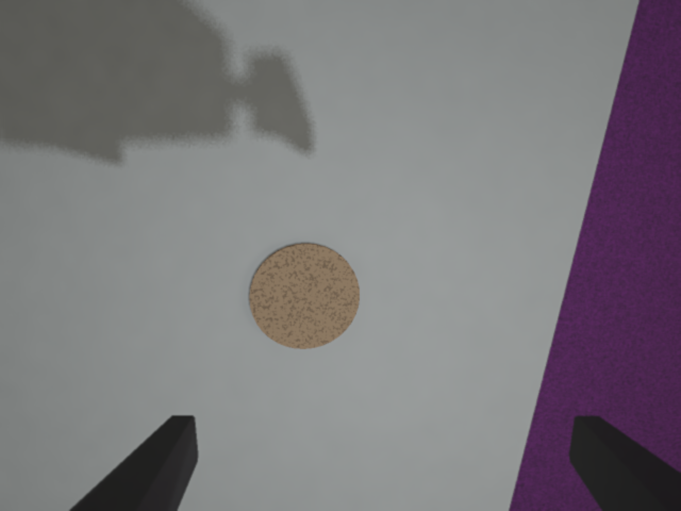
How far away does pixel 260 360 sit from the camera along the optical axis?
381mm

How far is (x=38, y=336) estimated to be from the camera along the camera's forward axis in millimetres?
349

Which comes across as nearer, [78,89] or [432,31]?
[78,89]

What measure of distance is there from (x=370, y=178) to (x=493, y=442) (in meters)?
0.290

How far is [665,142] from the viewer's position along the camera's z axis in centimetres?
126.1

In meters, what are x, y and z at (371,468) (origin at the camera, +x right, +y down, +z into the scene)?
(0.030, 0.205, 0.425)

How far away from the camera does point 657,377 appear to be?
4.773 ft

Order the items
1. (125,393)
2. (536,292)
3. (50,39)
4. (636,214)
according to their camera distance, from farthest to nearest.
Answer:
(636,214) → (536,292) → (125,393) → (50,39)

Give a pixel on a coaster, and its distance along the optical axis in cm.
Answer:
(304, 296), 37.0 cm

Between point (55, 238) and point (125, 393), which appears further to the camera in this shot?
point (125, 393)

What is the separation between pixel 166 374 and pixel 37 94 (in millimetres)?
232

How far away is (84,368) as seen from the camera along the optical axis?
0.360 m

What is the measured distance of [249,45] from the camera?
322mm

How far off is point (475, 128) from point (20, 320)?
1.286 ft

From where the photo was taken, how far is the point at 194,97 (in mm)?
325

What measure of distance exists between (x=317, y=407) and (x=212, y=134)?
0.821ft

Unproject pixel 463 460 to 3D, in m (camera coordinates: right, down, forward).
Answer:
(0.122, 0.204, 0.438)

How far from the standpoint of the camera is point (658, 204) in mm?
1305
